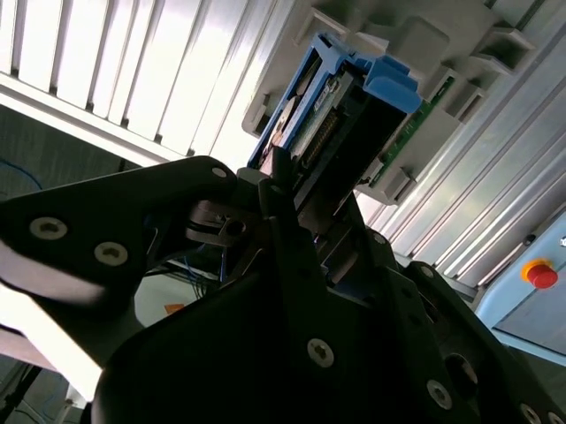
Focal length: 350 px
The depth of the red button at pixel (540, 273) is 413 millimeters.
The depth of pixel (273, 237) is 91 millimeters.
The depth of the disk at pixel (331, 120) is 128 millimeters.
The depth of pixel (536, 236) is 425 millimeters.
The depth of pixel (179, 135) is 398 millimeters.
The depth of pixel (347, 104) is 122 millimeters.
